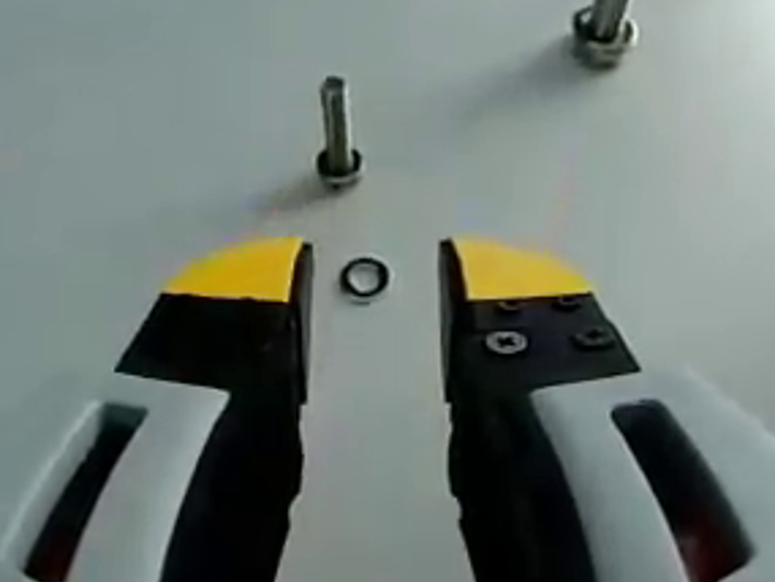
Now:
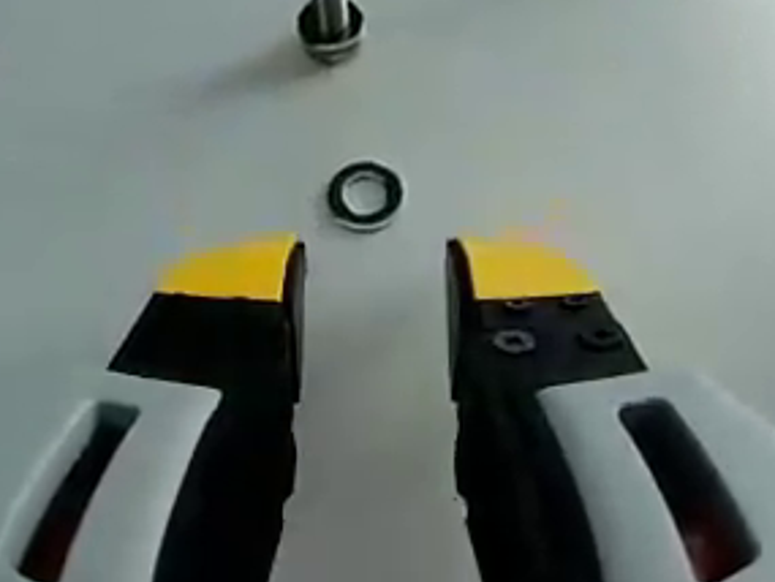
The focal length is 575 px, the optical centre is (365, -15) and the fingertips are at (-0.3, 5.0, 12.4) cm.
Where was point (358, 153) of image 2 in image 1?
[359, 252]
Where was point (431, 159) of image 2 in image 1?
[418, 245]
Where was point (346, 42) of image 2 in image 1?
[351, 176]
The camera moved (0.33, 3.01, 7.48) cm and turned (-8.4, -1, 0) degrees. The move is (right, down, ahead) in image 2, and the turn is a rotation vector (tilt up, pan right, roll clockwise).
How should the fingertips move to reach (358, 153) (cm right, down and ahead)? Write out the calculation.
Same point in image 1: (359, 252)
Lens distortion: too large to triangulate
Depth ≈ 15.3 cm
Right of the camera = (x - centre x) * depth / focal length = (358 - 365) * 15.3 / 575 = -0.2 cm
Down from the camera = (y - centre y) * depth / focal length = (153 - (-15)) * 15.3 / 575 = 4.5 cm
From the fingertips = (right, down, depth) - fingertips = (-0.2, 4.5, 15.3) - (-0.3, 5.0, 12.4) = (0.1, -0.5, 2.9) cm
Between the fingers? no
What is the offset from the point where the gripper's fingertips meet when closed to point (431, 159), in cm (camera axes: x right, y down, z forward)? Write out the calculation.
Same point in image 1: (418, 245)
Lens distortion: too large to triangulate
Depth ≈ 15.2 cm
Right of the camera ≈ 1.8 cm
Down from the camera ≈ 4.8 cm
From the fingertips = (right, down, depth) - fingertips = (1.8, 4.8, 15.2) - (-0.3, 5.0, 12.4) = (2.1, -0.2, 2.8) cm
Between the fingers? no
